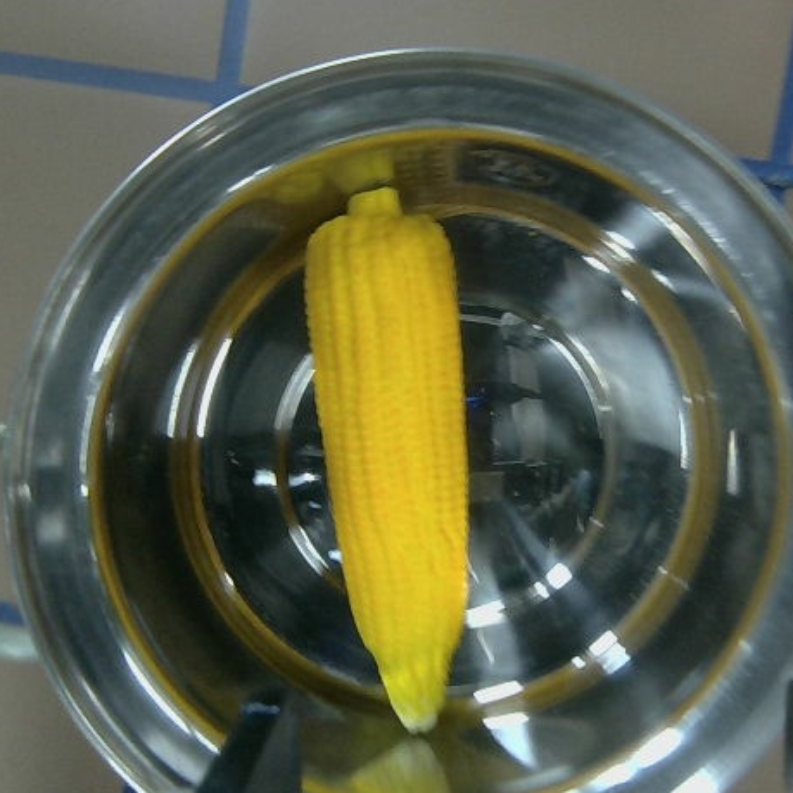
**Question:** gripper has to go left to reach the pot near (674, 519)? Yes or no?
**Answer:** No.

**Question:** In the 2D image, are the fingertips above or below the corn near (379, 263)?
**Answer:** Below.

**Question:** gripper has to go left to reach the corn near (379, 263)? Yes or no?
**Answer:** Yes.

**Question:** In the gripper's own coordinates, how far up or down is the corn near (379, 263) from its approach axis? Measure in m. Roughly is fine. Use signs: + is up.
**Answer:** 0.09

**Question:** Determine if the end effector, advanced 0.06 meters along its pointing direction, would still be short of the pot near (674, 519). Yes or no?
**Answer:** Yes.

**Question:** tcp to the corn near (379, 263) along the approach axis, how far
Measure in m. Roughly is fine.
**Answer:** 0.10

